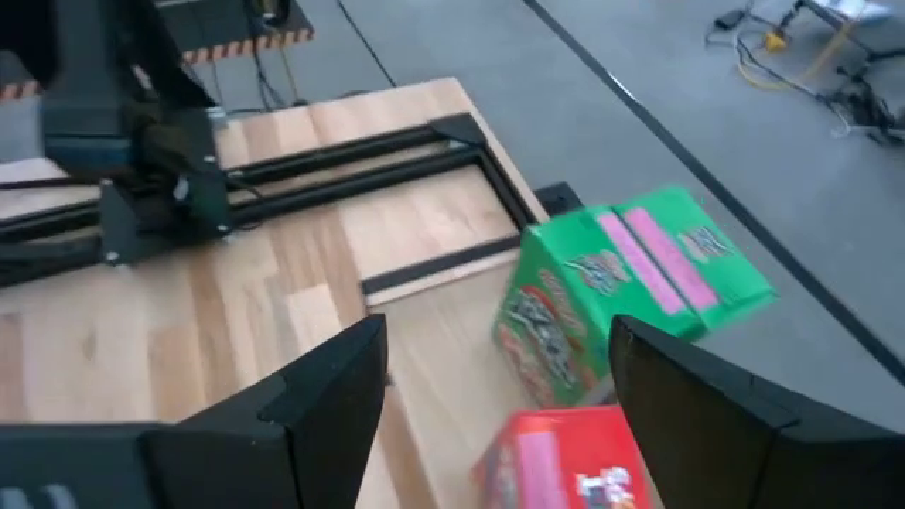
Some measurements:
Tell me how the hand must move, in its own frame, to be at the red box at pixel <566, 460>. 2.7 cm right, 6.3 cm down, 2.6 cm forward
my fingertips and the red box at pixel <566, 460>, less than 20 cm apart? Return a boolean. True
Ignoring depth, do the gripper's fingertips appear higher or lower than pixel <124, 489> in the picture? Higher
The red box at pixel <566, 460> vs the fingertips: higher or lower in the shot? Lower
